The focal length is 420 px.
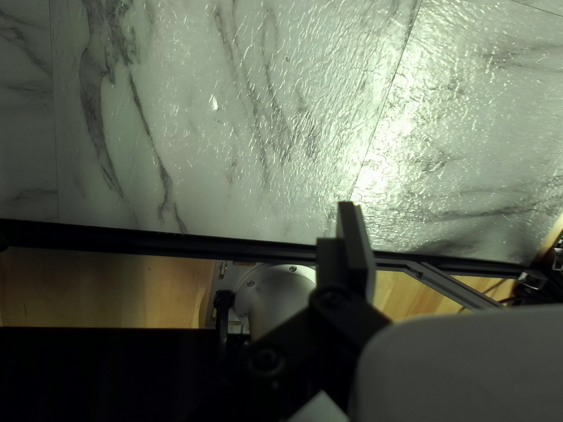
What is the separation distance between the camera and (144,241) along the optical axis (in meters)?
0.477

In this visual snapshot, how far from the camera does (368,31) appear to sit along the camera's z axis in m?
0.398

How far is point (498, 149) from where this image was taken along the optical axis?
0.492 m

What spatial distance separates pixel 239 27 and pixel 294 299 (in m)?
0.286

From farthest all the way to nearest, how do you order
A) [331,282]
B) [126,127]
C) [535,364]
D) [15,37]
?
[126,127], [15,37], [331,282], [535,364]

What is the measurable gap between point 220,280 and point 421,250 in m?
0.267

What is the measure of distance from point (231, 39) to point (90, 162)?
7.12 inches

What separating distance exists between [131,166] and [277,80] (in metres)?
0.168

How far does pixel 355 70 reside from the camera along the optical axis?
16.40 inches

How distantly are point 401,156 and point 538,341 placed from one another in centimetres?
42.4

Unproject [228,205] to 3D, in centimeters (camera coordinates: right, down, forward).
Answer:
(-5.8, -0.6, 47.8)

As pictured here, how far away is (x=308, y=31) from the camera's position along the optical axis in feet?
1.281

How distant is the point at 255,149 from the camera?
1.462ft

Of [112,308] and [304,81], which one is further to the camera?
[112,308]

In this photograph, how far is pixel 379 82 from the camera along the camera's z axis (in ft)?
1.400

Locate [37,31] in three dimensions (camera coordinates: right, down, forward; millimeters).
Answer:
(-196, -145, 359)

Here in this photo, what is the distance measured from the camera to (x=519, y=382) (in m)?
0.066

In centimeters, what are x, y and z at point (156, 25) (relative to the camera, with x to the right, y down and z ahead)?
(-10.5, -15.6, 37.0)

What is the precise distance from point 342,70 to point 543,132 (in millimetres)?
261

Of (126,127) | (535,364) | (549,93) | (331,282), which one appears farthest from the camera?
(549,93)

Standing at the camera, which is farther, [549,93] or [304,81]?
[549,93]

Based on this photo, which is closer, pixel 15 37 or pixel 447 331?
pixel 447 331

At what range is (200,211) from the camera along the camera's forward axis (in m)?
0.476
